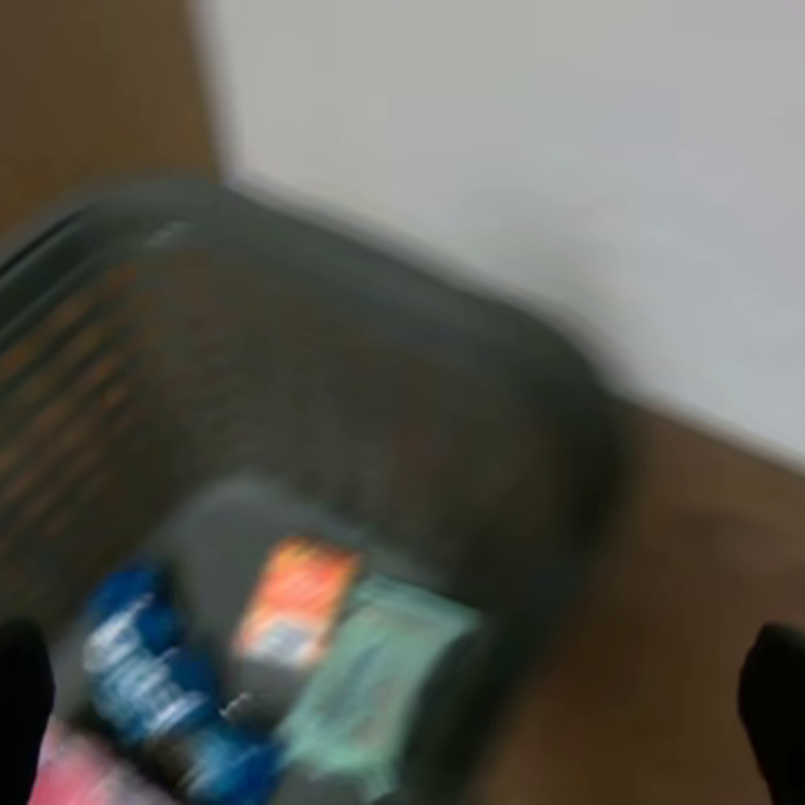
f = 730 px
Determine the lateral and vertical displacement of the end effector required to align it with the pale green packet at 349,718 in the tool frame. 2.5 cm to the left, 28.2 cm down.
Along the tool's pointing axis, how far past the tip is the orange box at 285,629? Around 28.4 cm.
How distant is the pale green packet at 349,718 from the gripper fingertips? Around 36.5 cm.
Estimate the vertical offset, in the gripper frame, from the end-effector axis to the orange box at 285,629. 26.3 cm down.
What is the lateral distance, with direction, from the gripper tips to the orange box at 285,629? 6.9 cm to the left.
